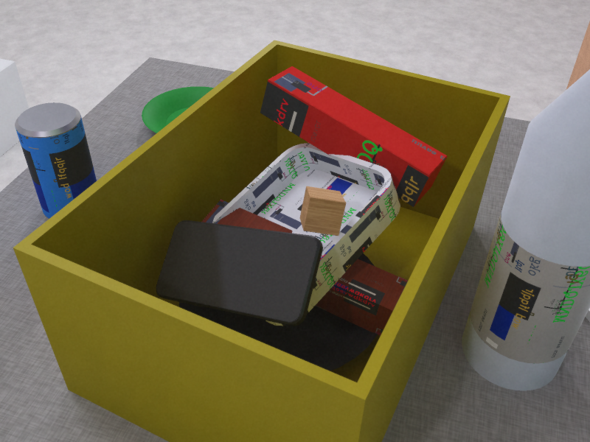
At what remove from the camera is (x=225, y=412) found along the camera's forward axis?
0.420 m

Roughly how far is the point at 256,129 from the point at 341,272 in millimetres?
245

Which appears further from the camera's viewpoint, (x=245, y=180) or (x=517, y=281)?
(x=245, y=180)

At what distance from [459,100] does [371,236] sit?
0.188 meters

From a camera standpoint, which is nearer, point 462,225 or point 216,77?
point 462,225

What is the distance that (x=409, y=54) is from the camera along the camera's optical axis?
2.808 meters

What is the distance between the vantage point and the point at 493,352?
52.5cm

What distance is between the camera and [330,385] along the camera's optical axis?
342 mm

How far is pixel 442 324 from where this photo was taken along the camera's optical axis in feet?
1.951

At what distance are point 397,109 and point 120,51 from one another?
239.9cm

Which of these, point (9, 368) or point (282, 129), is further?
point (282, 129)

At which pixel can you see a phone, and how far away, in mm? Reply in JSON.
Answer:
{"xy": [241, 270], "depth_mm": 488}

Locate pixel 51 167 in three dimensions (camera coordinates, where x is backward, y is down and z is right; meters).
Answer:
(-0.642, -0.056, -0.255)

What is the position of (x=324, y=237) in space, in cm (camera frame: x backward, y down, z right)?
(-54.9, 1.5, 2.7)

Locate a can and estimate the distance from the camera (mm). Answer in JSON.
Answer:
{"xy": [55, 154], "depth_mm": 633}

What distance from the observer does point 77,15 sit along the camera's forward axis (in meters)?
3.072

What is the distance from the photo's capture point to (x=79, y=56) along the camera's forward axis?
2.729 meters

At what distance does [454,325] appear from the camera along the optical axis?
594mm

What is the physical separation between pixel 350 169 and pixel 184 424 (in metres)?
0.267
